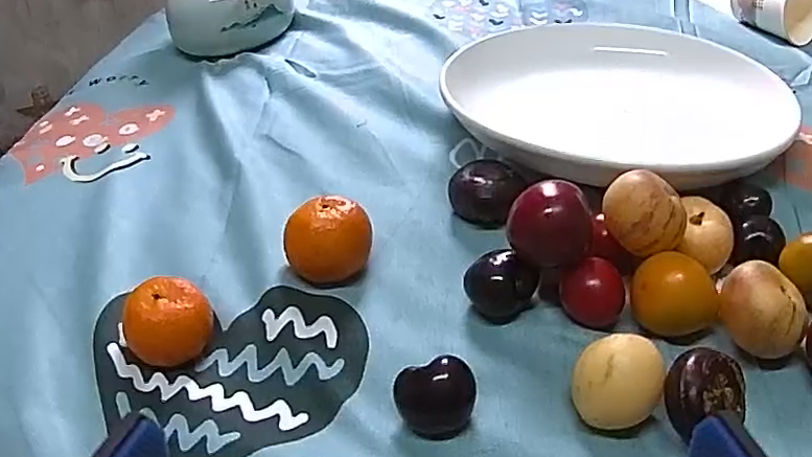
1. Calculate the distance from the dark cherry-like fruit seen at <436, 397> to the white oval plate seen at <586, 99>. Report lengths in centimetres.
About 29.9 centimetres.
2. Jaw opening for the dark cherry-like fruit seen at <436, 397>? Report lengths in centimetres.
I'd estimate 3.2 centimetres.
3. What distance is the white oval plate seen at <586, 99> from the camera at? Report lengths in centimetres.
I'd say 46.5 centimetres.
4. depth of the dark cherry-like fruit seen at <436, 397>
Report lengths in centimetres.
About 24.3 centimetres from the camera.
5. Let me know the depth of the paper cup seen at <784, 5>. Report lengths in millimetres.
Estimated at 533 millimetres.
